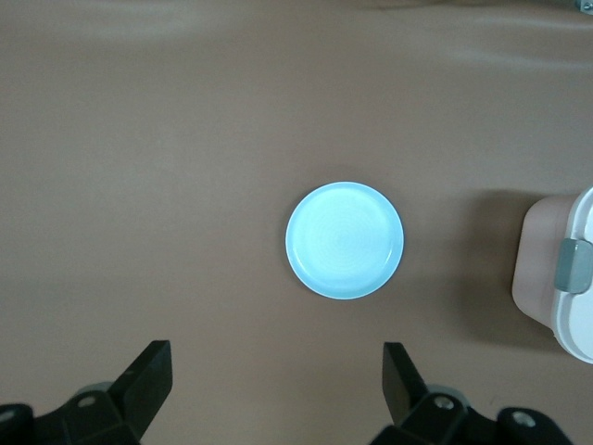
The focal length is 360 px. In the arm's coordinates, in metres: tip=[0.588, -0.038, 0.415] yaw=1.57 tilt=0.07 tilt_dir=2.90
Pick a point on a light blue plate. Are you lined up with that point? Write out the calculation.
Light blue plate: pixel (345, 232)
Where the gripper would land: (289, 260)
Gap right in the image ~ 0.090 m
Gap up in the image ~ 0.043 m
Image right, in the arm's axes = (cos(yaw), sin(yaw)) = (cos(1.57), sin(1.57)) = (0.001, 1.000)
Image up, in the arm's axes = (-sin(yaw), cos(yaw)) = (-1.000, 0.001)
Move = gap right * image right + gap up * image up = 0.090 * (0.001, 1.000) + 0.043 * (-1.000, 0.001) = (-0.043, 0.090) m
Target = tip + move = (0.588, -0.038) + (-0.043, 0.090) = (0.545, 0.052) m
Distance to move = sqrt((-0.043)**2 + 0.090**2) = 0.100 m
Lined up (within 0.02 m)? 0.100 >= 0.02, so no
